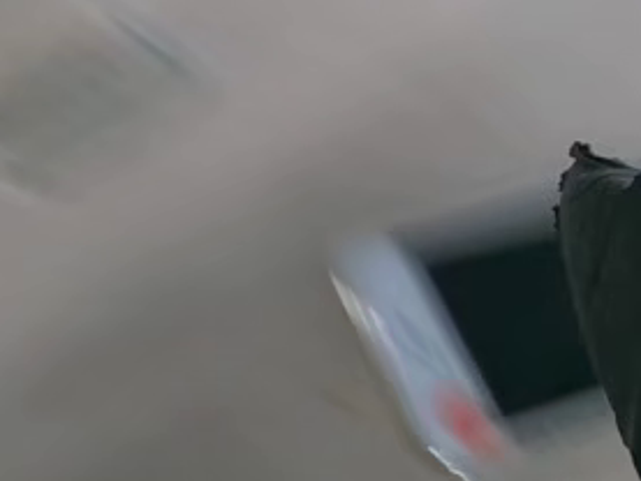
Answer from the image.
### Camera distance of the surface at 431,447?
Maybe 0.192 meters.

### So how far away from us is the surface at 426,269 in this picture?
Maybe 0.216 meters.

### I want the one farther from the camera, the surface at 38,15 or the surface at 607,269.
The surface at 38,15 is farther.

